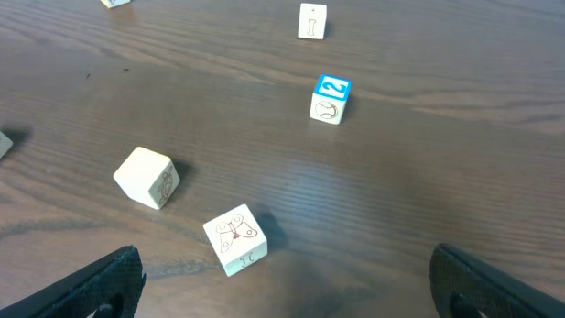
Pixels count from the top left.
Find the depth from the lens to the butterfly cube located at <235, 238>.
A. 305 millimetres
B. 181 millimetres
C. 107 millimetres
B.
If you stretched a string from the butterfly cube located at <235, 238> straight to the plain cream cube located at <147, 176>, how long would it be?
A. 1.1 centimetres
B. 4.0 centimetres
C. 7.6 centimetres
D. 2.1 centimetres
C.
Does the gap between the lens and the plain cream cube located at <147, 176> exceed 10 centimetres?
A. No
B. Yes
B.
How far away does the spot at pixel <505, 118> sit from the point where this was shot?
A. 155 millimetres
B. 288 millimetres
B.
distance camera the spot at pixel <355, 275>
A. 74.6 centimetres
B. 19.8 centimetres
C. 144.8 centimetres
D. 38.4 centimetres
B.
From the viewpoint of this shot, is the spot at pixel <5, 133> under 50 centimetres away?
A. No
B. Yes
B.
